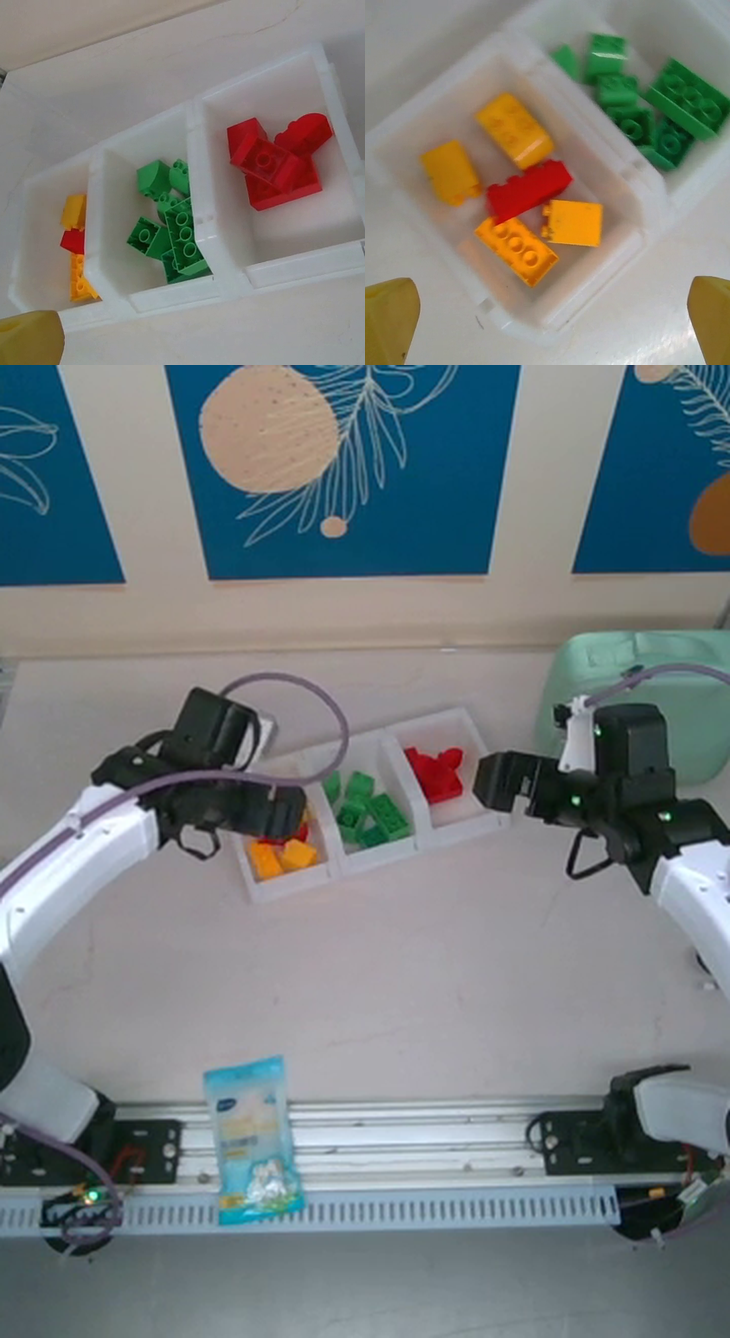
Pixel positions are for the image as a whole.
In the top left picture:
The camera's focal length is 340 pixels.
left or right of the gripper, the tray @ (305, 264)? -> Right.
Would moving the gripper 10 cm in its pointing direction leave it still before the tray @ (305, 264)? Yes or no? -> Yes.
